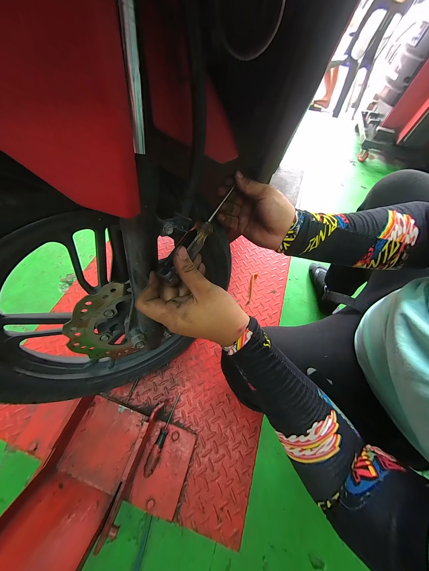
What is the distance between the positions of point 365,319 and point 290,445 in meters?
0.265

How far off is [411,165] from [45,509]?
8.508 feet

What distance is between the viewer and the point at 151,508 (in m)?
0.399

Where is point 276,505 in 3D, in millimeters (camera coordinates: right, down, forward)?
(184, 655, 537)

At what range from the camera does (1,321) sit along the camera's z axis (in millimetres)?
250

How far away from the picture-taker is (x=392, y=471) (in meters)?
0.188

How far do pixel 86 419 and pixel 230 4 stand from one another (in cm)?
74.6

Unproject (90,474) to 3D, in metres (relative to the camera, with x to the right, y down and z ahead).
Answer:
(-0.281, 0.431, 0.412)

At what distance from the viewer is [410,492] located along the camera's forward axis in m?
0.167

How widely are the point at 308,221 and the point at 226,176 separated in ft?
0.475

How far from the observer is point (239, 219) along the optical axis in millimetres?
325

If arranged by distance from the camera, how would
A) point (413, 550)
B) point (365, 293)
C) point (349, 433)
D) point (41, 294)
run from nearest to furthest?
point (413, 550), point (349, 433), point (365, 293), point (41, 294)

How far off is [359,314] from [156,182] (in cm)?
47.1

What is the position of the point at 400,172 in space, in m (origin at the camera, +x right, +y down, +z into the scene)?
(0.442, -0.268, 0.430)

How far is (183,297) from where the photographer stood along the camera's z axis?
0.782ft

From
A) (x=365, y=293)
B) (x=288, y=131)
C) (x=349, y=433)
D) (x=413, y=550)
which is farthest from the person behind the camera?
(x=365, y=293)

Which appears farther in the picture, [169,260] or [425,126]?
[425,126]

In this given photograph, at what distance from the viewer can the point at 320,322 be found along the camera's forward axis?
16.20 inches

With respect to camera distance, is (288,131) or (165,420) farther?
(165,420)

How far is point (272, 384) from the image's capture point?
0.745 ft

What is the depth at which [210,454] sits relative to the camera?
1.461 feet

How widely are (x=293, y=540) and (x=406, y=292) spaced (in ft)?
2.424

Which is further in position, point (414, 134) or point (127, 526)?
point (414, 134)
